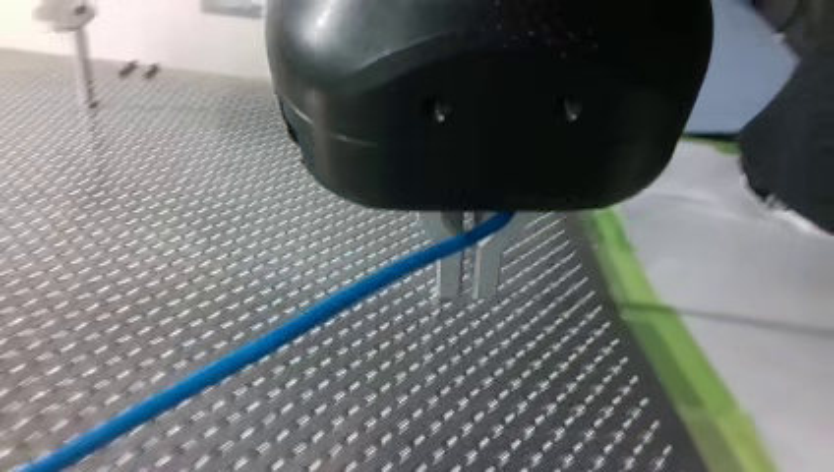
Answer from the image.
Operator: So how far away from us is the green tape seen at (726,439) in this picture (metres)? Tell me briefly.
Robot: Roughly 0.395 meters from the viewpoint.
